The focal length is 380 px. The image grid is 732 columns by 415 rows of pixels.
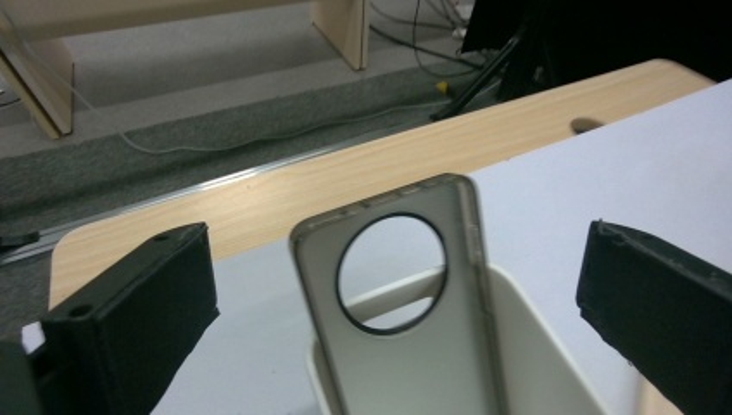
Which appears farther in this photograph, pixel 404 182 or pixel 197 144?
pixel 197 144

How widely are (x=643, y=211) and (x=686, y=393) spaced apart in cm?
32.5

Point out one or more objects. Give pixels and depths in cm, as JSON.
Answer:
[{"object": "grey phone case", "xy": [406, 344], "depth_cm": 16.4}]

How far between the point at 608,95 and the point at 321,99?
3.972 feet

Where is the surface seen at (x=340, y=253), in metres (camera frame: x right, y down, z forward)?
(-0.009, 0.017, 0.140)

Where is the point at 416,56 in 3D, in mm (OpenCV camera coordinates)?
(247, -731, 1803)

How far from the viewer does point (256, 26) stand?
6.316 ft

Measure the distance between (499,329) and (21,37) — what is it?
1.602 meters

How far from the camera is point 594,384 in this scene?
233mm

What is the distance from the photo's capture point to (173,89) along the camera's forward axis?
154.5 cm

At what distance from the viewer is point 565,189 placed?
0.343 meters

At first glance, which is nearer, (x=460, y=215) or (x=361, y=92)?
(x=460, y=215)

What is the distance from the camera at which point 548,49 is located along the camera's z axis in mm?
1325

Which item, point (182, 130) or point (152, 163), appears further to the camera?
point (182, 130)

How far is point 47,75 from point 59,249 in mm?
1444

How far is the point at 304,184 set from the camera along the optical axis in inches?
14.08

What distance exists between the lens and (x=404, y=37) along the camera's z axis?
1.920 m

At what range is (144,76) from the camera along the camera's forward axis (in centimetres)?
159.3
